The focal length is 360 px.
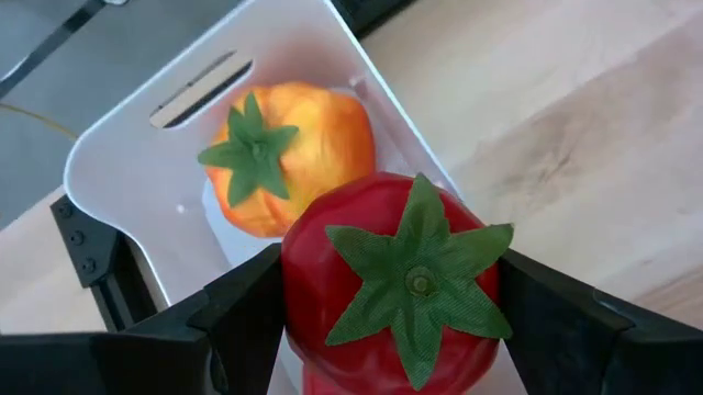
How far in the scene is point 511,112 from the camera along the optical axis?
0.191 m

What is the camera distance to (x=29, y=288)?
25.2 centimetres

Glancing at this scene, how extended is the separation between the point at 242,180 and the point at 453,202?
95 millimetres

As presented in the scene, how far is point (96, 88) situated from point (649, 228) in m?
1.704

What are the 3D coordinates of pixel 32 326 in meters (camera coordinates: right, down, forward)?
(-0.227, 0.088, 0.248)

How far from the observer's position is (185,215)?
7.92 inches

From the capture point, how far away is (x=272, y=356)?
0.304 feet

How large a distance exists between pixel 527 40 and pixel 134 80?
1484 millimetres

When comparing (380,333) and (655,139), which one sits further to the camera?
(655,139)

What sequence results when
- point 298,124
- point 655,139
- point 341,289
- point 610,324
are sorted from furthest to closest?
1. point 655,139
2. point 298,124
3. point 341,289
4. point 610,324

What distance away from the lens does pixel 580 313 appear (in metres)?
0.067

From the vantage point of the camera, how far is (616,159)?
17.7cm

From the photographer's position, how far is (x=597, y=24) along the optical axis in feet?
0.605

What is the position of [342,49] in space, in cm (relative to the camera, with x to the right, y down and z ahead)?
(-0.6, -6.8, 15.8)

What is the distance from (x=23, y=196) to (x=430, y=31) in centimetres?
181.4

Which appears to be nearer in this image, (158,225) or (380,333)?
(380,333)

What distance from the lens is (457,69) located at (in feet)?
0.656

